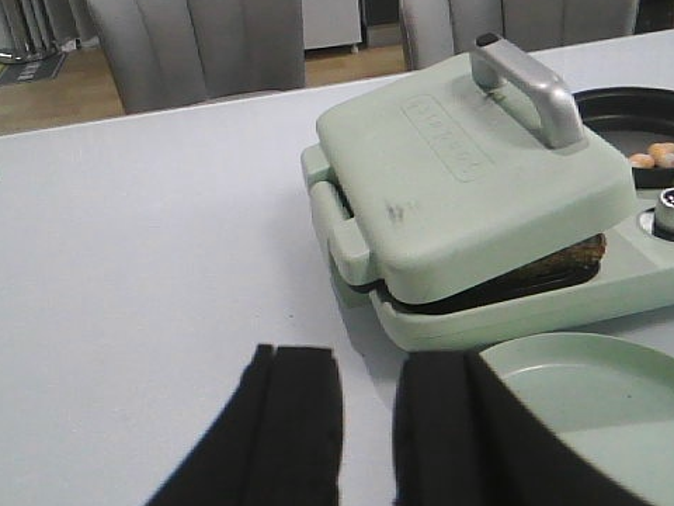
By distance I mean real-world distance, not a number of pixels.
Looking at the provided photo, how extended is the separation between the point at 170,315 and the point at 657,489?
14.02 inches

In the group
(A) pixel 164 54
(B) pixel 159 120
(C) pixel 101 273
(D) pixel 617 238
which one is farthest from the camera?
(A) pixel 164 54

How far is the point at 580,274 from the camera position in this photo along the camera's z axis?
0.434m

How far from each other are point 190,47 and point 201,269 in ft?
4.051

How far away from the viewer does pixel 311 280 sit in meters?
0.560

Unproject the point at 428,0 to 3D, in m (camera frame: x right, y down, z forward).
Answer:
(0.176, -0.483, 1.303)

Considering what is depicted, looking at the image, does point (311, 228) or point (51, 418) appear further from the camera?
point (311, 228)

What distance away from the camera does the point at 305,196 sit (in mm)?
679

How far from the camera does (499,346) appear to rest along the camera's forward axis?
435mm

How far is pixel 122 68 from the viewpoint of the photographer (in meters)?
1.563

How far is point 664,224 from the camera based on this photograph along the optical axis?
1.497ft

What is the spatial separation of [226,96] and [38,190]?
1089 millimetres

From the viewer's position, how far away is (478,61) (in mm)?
510

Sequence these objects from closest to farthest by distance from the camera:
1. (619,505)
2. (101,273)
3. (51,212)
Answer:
(619,505) < (101,273) < (51,212)

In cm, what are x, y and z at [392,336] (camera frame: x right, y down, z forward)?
(3.5, 5.2, 43.1)

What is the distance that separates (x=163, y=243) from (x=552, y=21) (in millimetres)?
1063

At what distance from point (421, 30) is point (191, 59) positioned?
0.657 meters

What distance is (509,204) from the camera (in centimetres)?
40.4

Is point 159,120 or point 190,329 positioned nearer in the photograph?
point 190,329

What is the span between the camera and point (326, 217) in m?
0.489

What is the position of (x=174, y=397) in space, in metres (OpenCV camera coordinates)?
(-0.107, 0.095, 0.467)

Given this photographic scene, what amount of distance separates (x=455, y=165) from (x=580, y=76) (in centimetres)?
50.7
